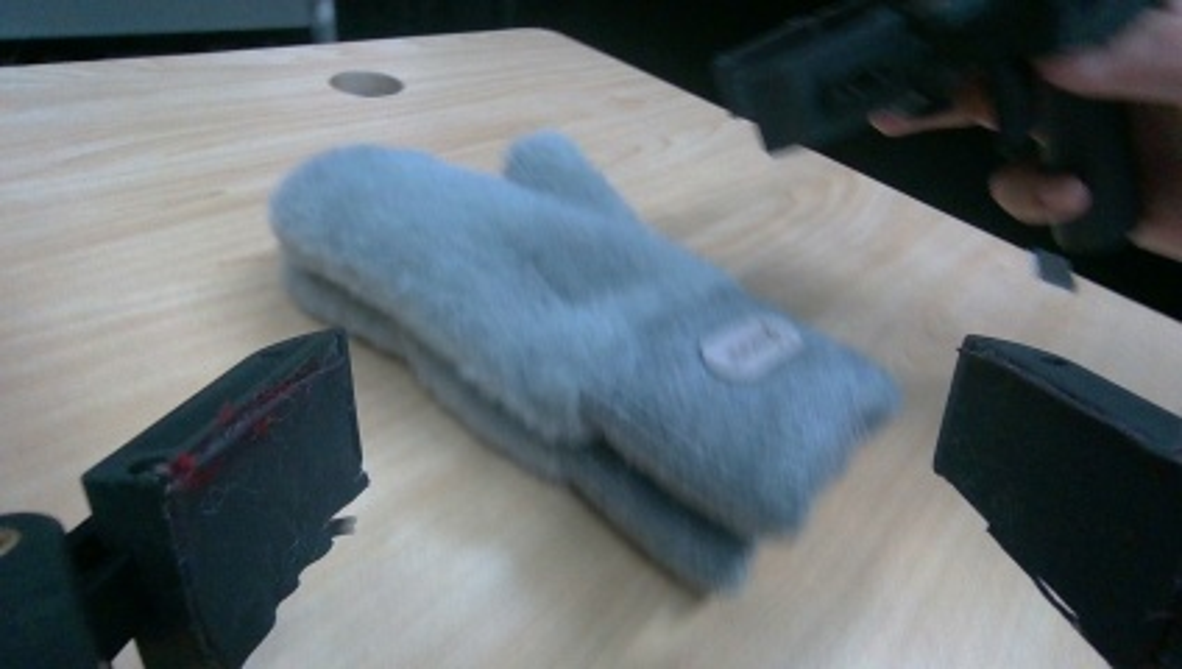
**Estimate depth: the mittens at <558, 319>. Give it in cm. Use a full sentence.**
The mittens at <558, 319> lies at roughly 19.7cm from the camera.

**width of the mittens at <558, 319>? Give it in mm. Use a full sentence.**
Width-wise, the mittens at <558, 319> comes in at 94mm.

